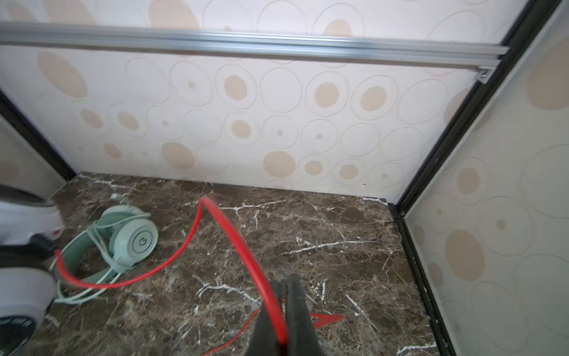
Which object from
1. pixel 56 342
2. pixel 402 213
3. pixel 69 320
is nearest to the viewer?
pixel 56 342

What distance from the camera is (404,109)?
1.594ft

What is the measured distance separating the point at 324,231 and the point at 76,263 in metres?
0.646

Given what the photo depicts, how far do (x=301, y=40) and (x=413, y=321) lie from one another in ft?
1.993

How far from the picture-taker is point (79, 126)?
2.006 feet

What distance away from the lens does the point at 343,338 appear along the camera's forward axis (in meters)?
0.420

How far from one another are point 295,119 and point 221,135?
0.225m

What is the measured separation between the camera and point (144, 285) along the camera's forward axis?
0.476 m

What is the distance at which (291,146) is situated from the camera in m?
0.593

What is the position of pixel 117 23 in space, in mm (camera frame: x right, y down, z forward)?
(-348, -297, 417)

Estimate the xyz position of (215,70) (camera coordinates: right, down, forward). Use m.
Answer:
(-0.163, -0.231, 0.469)

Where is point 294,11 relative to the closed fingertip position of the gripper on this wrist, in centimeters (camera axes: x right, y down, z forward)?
(2.0, -34.3, 28.5)

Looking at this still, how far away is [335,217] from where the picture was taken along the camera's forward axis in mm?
628

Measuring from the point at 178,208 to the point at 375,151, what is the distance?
0.619 m

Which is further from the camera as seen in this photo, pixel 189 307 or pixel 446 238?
pixel 446 238

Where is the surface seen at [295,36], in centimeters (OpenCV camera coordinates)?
(2.3, -25.3, 39.0)

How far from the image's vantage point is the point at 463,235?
46.1 centimetres

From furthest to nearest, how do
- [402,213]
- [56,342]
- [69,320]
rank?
[402,213] → [69,320] → [56,342]

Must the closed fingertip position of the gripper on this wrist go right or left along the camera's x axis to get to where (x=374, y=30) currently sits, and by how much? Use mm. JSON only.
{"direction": "right", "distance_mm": 176}

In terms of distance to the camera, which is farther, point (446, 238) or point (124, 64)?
point (446, 238)

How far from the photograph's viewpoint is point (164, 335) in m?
0.414

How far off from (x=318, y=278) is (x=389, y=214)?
314 millimetres

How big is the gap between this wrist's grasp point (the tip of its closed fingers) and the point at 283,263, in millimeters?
460

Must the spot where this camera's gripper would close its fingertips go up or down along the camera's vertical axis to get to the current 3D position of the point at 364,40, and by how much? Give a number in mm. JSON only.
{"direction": "up", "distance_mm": 291}

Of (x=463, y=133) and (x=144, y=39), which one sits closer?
(x=144, y=39)

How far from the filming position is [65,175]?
0.717m

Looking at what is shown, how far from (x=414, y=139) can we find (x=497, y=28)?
0.239 meters
